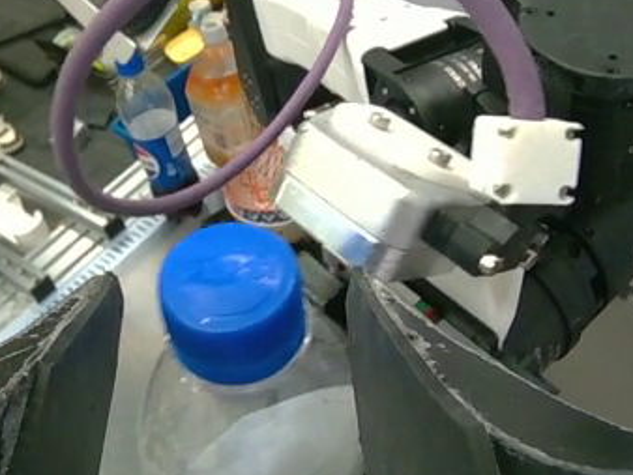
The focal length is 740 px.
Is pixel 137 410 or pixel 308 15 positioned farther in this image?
pixel 137 410

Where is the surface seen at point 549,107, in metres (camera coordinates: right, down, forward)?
(0.067, -0.038, 0.217)

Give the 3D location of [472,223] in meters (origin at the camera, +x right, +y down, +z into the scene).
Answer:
(0.034, -0.003, 0.163)

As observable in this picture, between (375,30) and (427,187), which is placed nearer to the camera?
(427,187)

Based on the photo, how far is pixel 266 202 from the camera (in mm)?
785

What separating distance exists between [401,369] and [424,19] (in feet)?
0.939

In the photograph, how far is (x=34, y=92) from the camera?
2.568 m

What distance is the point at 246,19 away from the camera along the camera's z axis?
1.635 ft

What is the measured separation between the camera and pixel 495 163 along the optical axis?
0.158m

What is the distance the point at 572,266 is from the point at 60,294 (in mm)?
734

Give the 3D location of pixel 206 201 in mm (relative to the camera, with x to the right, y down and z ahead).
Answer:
(-139, -47, 921)

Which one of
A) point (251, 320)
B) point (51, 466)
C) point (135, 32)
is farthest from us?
point (135, 32)

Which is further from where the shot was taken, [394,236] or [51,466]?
[394,236]

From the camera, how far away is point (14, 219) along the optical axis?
3.152 feet

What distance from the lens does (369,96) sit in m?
0.333

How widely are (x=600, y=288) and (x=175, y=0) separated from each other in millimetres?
474

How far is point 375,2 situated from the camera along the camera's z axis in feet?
1.278

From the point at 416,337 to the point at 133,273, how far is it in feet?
2.603

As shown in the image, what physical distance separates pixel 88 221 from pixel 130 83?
22.0cm

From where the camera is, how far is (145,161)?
0.853 m

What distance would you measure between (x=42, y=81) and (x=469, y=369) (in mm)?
2769

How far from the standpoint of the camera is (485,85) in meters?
0.295

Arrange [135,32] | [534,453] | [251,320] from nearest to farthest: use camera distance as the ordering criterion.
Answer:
1. [534,453]
2. [251,320]
3. [135,32]
